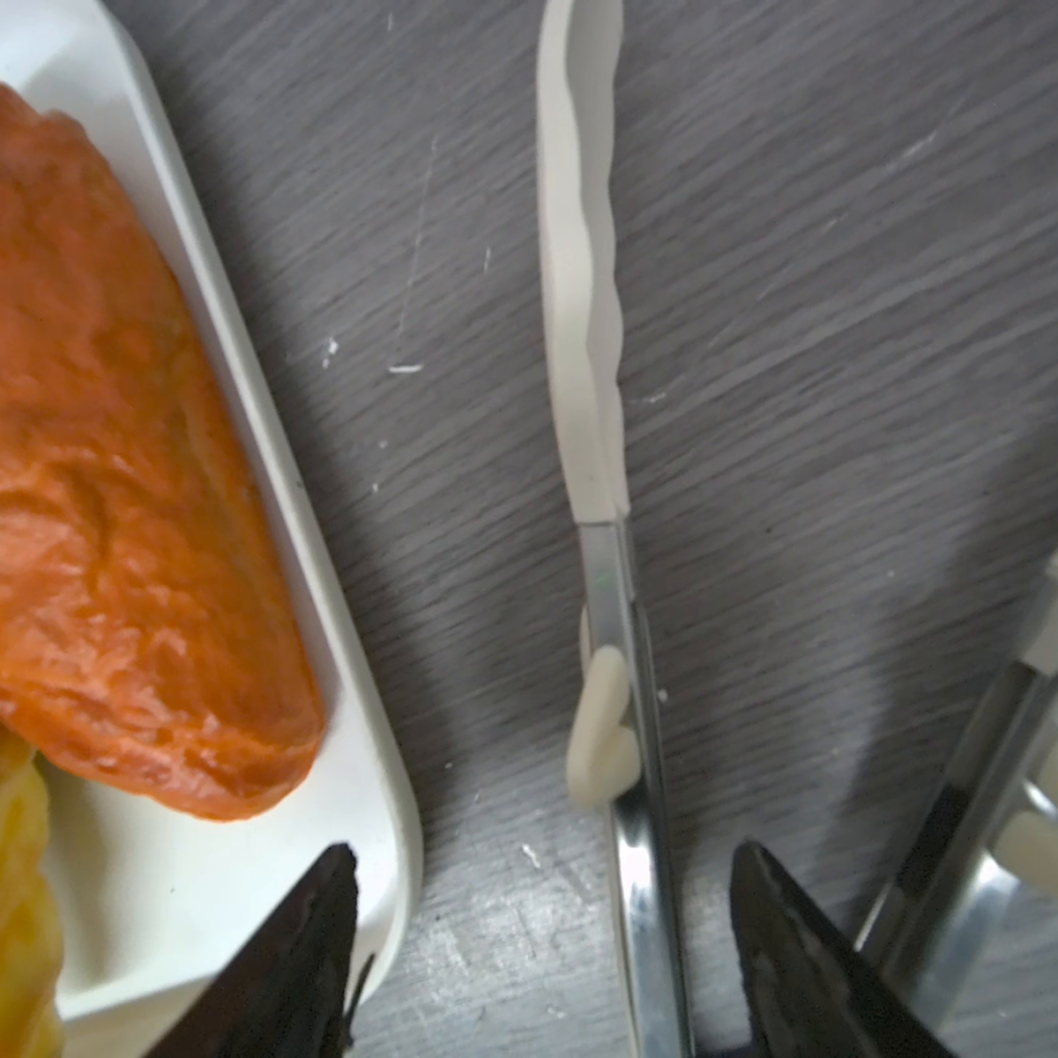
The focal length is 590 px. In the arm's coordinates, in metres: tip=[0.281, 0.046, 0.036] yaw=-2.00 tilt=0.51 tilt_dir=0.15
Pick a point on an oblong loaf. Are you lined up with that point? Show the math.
Oblong loaf: at (41, 459)
Spot straight below the gripper: (580, 794)
Gap right in the picture ~ -0.075 m
Gap up in the picture ~ 0.063 m
Picture right, in the arm's axes = (cos(yaw), sin(yaw)) = (cos(-2.00), sin(-2.00)) = (-0.416, -0.909)
Picture up, in the arm's axes = (-sin(yaw), cos(yaw)) = (0.909, -0.416)
Move = gap right * picture right + gap up * picture up = -0.075 * (-0.416, -0.909) + 0.063 * (0.909, -0.416) = (0.088, 0.042) m
New position = tip + move = (0.281, 0.046) + (0.088, 0.042) = (0.369, 0.088) m
Distance to move = sqrt(0.088**2 + 0.042**2) = 0.098 m
Lined up (within 0.02 m)? 0.098 >= 0.02, so no
